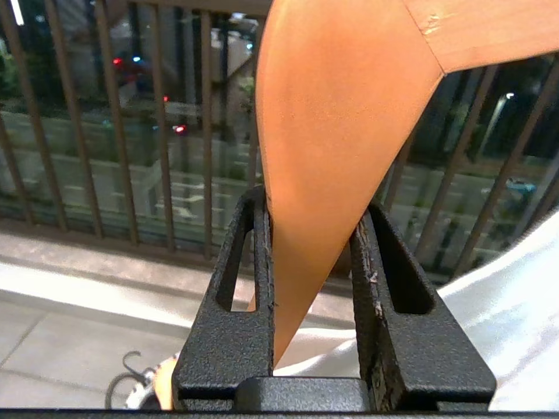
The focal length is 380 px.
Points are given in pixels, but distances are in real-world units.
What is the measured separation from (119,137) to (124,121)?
48 mm

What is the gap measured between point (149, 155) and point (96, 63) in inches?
10.56

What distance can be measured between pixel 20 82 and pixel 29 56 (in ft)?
0.279

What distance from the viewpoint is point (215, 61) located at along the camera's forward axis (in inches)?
35.28

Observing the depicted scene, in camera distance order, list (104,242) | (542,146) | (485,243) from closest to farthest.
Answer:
(542,146) < (485,243) < (104,242)

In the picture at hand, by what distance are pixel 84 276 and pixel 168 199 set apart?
1.299 feet

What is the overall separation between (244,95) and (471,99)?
52.6 cm

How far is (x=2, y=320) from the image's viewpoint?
1342mm

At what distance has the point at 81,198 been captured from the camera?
3.993ft

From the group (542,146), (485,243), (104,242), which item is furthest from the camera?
(104,242)

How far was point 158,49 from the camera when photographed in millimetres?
895

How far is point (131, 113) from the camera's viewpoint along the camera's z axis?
1.011 metres

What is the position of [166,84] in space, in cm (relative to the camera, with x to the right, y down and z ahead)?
(-28.3, -31.4, 94.8)

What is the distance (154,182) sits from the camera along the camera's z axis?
113.5 centimetres

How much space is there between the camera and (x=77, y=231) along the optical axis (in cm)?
127.5

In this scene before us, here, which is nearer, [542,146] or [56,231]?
[542,146]

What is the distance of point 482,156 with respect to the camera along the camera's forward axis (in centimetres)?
91.1

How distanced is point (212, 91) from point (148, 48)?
0.589 ft

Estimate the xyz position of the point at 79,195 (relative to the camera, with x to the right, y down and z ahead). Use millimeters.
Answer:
(-642, -46, 1207)

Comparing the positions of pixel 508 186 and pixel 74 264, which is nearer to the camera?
pixel 508 186

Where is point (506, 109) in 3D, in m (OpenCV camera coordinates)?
(0.508, -0.225, 0.840)

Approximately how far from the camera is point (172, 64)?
36.08 inches
